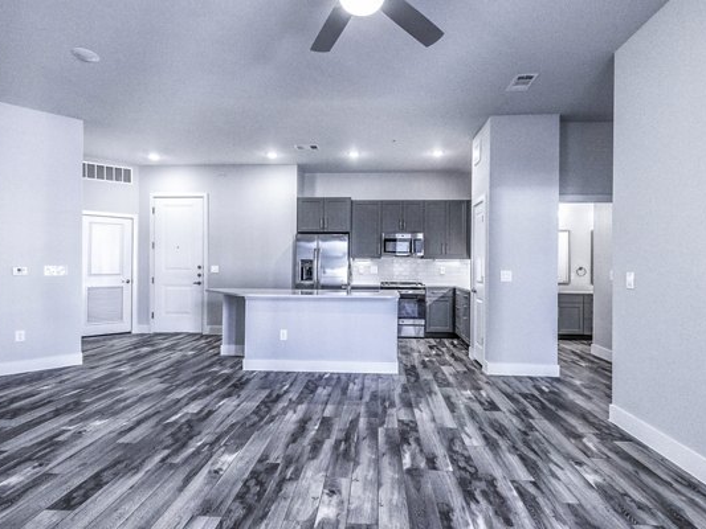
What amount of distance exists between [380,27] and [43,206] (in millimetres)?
4200

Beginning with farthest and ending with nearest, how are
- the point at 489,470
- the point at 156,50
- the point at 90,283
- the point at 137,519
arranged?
the point at 90,283 > the point at 156,50 > the point at 489,470 > the point at 137,519

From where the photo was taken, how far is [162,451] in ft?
8.27

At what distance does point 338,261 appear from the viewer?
6.42m

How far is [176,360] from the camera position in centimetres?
489

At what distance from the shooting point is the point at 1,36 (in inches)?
117

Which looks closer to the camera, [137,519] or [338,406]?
[137,519]

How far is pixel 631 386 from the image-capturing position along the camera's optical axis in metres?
2.87

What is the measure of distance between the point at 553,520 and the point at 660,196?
2.14 metres

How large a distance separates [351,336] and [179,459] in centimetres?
229

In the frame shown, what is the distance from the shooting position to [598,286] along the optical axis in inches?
212

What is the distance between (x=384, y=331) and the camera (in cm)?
439

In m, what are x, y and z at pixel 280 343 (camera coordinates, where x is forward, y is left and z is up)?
(4.47, 0.83, -0.90)

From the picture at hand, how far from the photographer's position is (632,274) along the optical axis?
288 centimetres

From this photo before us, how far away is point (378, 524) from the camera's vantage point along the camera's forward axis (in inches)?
71.4

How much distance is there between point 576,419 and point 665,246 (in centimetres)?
151

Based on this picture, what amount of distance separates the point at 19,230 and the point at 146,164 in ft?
8.98

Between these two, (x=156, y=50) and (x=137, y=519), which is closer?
(x=137, y=519)

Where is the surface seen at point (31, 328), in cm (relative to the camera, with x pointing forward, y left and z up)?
(438, 359, -71)

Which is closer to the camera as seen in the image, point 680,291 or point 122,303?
point 680,291

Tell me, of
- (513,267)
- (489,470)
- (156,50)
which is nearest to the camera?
(489,470)

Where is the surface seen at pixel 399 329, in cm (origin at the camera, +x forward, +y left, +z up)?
(647, -77, -109)

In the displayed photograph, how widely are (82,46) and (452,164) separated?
16.6 feet
